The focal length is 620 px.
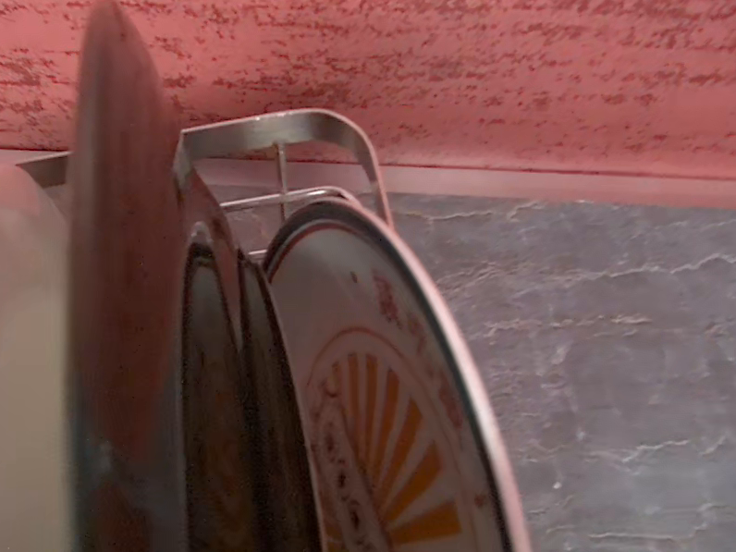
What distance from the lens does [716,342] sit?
12.65 inches

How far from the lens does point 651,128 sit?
35.6 centimetres

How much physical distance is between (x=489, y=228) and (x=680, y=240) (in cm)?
9.5

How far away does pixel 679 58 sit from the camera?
0.317 m

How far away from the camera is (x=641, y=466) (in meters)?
0.289

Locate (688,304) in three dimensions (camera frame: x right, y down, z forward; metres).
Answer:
(0.151, 0.015, 0.330)

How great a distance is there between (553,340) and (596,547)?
0.089m

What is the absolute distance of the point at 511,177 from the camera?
0.360 metres

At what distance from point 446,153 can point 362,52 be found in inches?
3.27

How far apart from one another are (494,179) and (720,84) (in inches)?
4.21

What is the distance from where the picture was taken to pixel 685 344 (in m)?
0.320

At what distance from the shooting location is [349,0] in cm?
28.4

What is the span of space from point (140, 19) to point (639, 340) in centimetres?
27.5

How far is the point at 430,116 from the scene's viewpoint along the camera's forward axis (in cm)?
34.6

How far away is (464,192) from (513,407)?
11.5 cm

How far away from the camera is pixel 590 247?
0.342 meters

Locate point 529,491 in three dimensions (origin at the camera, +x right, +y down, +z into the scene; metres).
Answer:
(0.067, 0.088, 0.279)

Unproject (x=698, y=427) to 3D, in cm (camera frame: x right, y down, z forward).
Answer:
(14.3, 6.4, 30.0)
